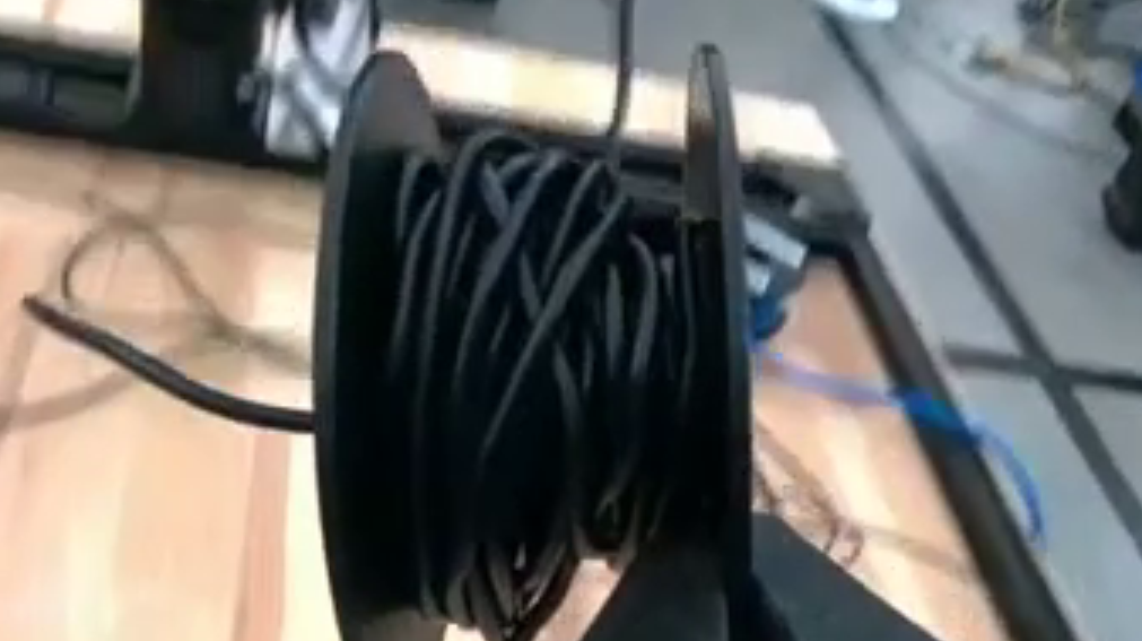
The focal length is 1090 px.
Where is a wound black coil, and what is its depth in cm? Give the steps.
Position in the image: (533, 310)
Opposite edges: (318, 389), (748, 373)
Size in the image = sqrt((748 - 318)^2 + (389 - 373)^2) = 430 px
True size: about 4.1 cm
Depth = focal length * true size / size in the image = 1090 * 4.1 / 430 = 10.4 cm
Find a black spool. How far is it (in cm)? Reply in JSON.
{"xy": [391, 629], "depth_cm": 11.4}
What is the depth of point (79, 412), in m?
0.418
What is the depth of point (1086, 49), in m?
3.435
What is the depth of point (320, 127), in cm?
56.2
